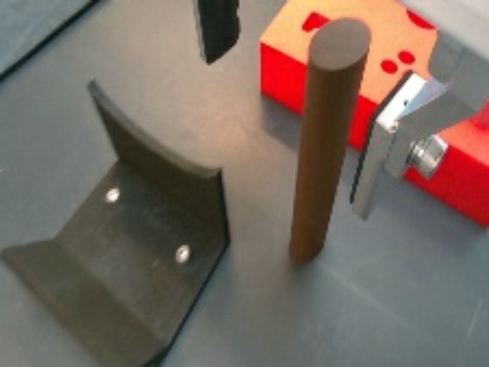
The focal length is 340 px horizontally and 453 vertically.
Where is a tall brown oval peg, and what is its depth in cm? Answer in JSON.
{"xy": [337, 53], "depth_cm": 15.2}
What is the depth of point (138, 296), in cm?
24.8
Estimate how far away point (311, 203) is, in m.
0.213
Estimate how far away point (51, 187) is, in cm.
29.7
